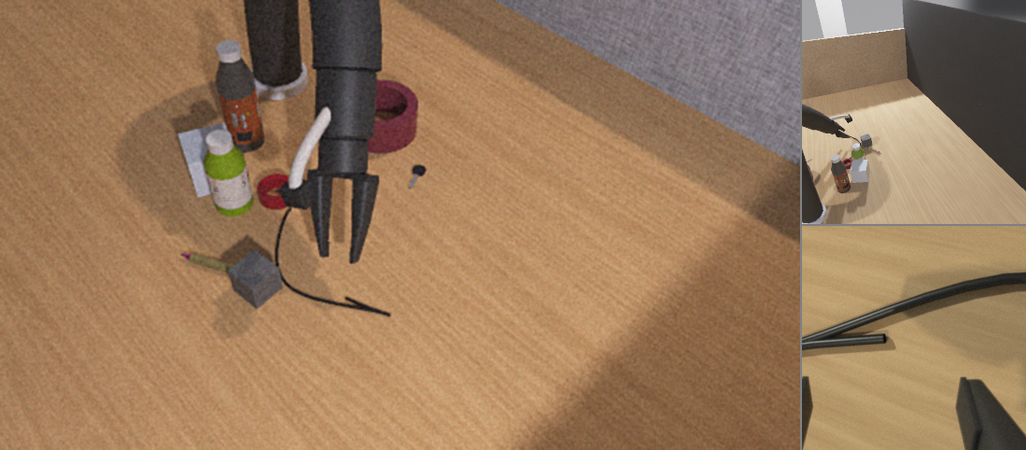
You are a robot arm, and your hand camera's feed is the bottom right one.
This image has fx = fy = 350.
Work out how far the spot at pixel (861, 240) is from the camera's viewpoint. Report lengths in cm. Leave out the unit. 14.8
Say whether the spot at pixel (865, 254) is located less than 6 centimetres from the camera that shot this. no
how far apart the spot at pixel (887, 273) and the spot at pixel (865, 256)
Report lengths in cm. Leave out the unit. 1.3
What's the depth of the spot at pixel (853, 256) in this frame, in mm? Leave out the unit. 149
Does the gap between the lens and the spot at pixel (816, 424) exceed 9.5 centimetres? yes
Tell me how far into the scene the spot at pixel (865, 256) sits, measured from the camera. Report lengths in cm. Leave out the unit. 14.7
